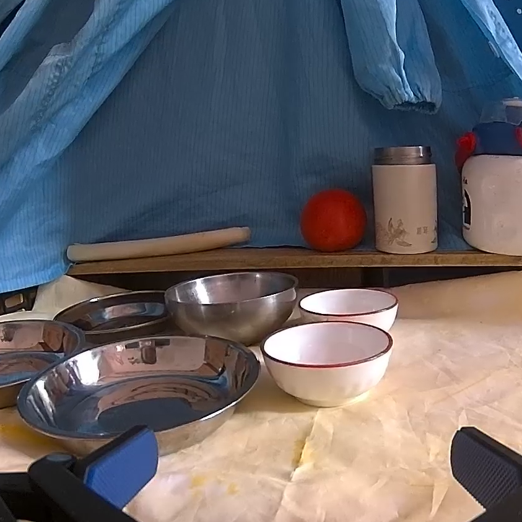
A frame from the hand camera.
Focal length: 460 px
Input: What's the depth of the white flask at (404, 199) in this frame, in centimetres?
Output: 45.0 centimetres.
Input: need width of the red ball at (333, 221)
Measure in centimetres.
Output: 7.3 centimetres.
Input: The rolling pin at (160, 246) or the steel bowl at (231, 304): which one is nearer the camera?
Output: The steel bowl.
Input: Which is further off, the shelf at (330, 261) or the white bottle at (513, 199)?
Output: The shelf.
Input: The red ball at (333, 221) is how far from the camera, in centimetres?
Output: 48.0 centimetres.
